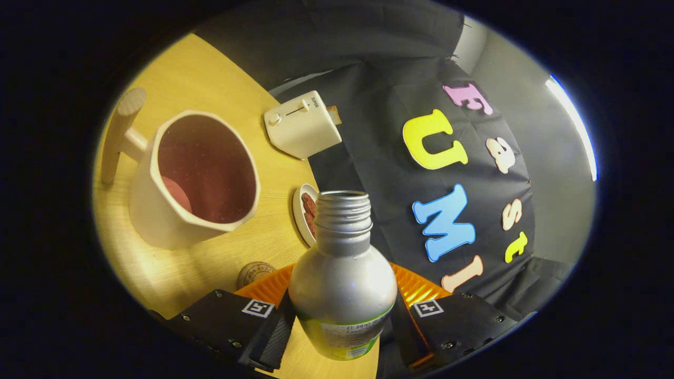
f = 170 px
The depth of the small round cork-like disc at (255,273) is 16.7 cm.
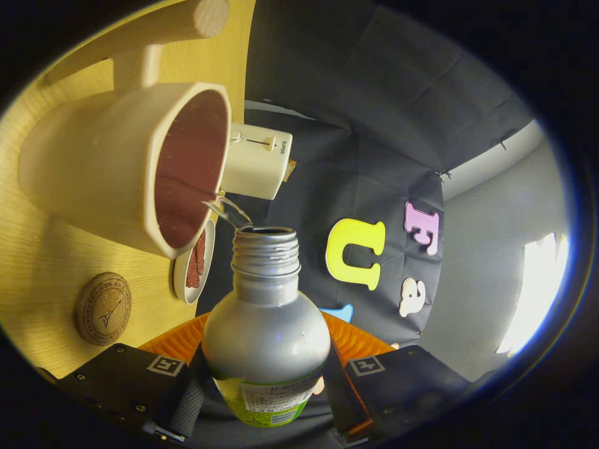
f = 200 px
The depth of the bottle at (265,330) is 7.5 cm.
